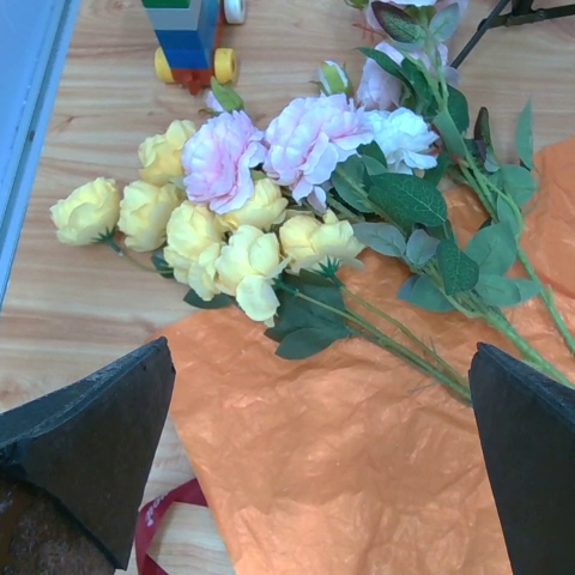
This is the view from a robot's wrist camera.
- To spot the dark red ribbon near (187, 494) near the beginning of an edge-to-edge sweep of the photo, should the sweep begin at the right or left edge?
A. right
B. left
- B
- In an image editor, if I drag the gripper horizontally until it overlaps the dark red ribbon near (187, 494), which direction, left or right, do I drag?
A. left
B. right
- A
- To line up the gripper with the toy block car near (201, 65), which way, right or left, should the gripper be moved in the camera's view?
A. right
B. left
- B
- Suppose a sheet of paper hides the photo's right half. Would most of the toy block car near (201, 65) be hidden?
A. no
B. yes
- A
